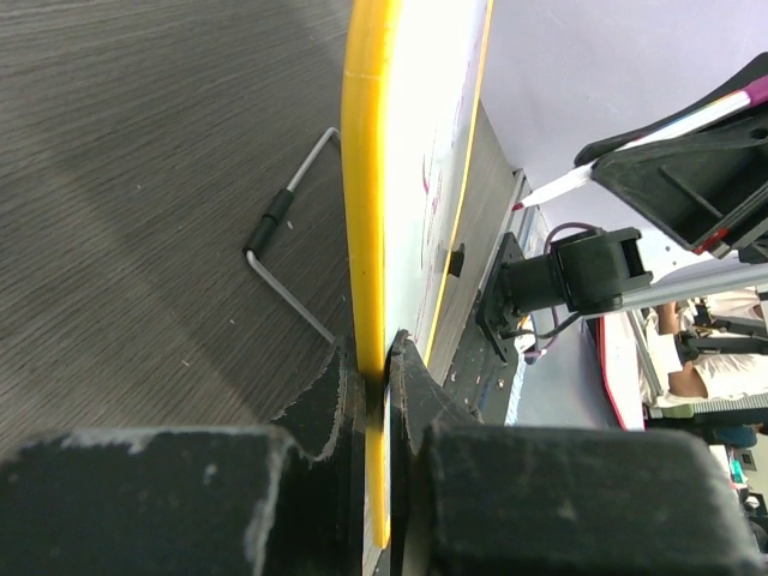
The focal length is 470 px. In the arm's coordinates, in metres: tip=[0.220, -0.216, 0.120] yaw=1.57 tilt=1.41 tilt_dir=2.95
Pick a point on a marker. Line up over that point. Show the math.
Marker: at (735, 105)
Going straight down, the gripper lands at: (184, 397)
Error right in the picture ≈ 0.135 m
Error up in the picture ≈ 0.138 m
Picture right, in the arm's axes = (cos(yaw), sin(yaw)) = (cos(1.57), sin(1.57)) = (0.001, 1.000)
Picture up, in the arm's axes = (-sin(yaw), cos(yaw)) = (-1.000, 0.001)
Move = error right × picture right + error up × picture up = 0.135 × (0.001, 1.000) + 0.138 × (-1.000, 0.001) = (-0.138, 0.135) m
Goal = tip + move = (0.220, -0.216) + (-0.138, 0.135) = (0.082, -0.081) m
Distance to move = √((-0.138)² + 0.135²) = 0.193 m
Lined up before moving (within 0.02 m)? 0.193 ≥ 0.02, so no
